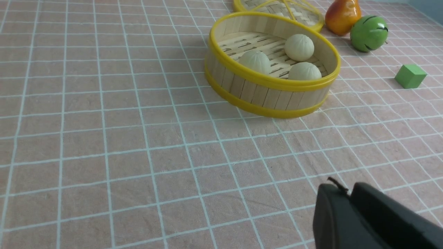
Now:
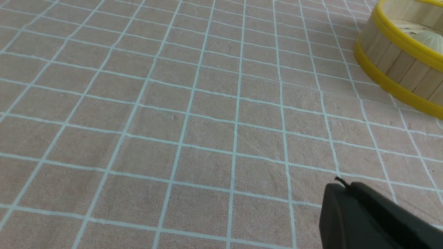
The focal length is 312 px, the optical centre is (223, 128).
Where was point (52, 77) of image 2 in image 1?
out of view
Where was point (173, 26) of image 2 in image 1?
[27, 94]
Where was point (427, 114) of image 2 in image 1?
[264, 118]
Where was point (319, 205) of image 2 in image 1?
[188, 231]
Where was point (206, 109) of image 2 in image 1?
[77, 177]
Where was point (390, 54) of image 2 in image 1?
[225, 79]
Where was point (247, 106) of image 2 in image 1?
[115, 160]
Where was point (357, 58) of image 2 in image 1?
[206, 81]
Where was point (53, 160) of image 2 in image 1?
out of view
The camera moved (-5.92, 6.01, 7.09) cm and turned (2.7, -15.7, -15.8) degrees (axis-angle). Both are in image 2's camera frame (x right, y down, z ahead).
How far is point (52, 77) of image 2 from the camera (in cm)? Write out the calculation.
Match in image 1: out of view, so can't triangulate
Depth ≈ 31.4 cm
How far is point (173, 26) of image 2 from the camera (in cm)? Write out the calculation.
Match in image 1: (27, 94)
Lens distortion: small
With the camera's turn undone = (27, 94) rotated by (-2.7, 15.7, 15.8) degrees = (143, 77)
Parallax in y = 77 - 26 = 51 px
Pixels from centre = 77 - 128 = -51 px
Depth = (focal length · move down - pixels from centre · move ahead) / parallax = (312 · 6.01 - (-51) · 7.09) / 51 = (1875.12 - (-361.59)) / 51 = 2236.71 / 51 = 43.9 cm
